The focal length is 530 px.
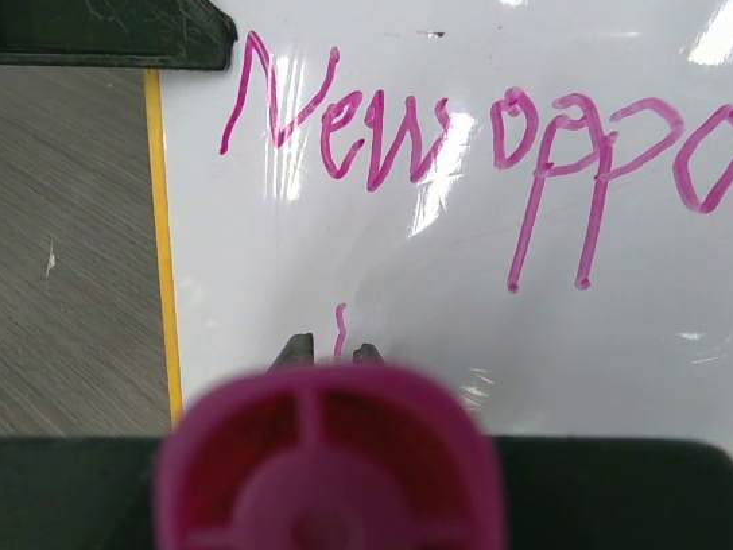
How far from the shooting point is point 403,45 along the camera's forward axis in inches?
5.57

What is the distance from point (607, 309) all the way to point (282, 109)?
108mm

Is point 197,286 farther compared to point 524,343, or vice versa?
point 197,286

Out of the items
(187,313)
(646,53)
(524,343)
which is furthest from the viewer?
(187,313)

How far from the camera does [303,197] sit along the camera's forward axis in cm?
16.5

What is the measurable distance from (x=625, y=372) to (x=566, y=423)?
0.023m

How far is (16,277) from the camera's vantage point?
1.040 feet

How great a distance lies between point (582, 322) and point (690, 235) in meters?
0.033

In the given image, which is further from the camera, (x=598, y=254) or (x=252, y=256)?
(x=252, y=256)

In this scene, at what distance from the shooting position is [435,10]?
0.447ft

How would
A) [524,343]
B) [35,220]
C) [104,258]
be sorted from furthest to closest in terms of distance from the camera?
1. [35,220]
2. [104,258]
3. [524,343]

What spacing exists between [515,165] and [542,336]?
4.8cm

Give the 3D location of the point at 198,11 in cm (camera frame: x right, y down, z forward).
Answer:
(-4.8, -7.6, 15.0)

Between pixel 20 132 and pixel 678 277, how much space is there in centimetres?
40.0

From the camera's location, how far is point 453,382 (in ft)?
0.542

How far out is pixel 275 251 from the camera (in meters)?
0.175

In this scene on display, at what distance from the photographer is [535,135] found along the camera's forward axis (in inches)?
5.37

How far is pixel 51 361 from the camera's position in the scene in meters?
0.291

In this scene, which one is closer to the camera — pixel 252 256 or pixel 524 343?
pixel 524 343

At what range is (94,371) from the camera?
28.2 centimetres

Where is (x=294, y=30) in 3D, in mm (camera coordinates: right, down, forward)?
(-21, -70, 151)

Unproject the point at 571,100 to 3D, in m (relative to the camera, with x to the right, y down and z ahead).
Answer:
(0.050, -0.042, 0.131)

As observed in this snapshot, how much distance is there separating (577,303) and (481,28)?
7.5 cm
